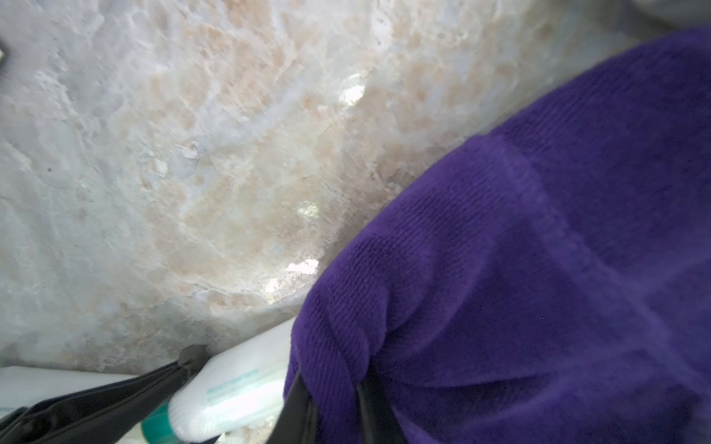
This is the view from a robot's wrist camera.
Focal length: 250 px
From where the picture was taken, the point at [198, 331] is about 13.7 centimetres away.
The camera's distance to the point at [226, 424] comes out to 11.5 centimetres.
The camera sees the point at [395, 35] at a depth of 8.4 centimetres.
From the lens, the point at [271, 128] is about 9.8 centimetres away.
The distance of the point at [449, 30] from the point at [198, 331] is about 17.1 centimetres.
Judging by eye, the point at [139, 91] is 10.0 centimetres from the camera.
